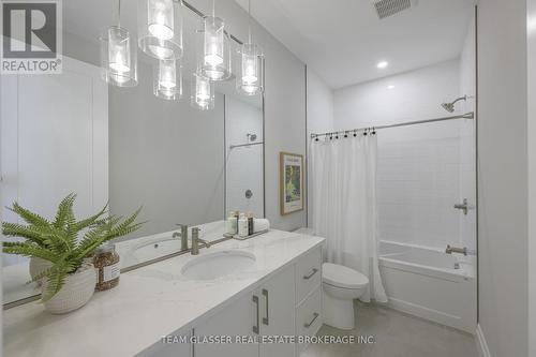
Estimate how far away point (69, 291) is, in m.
0.72
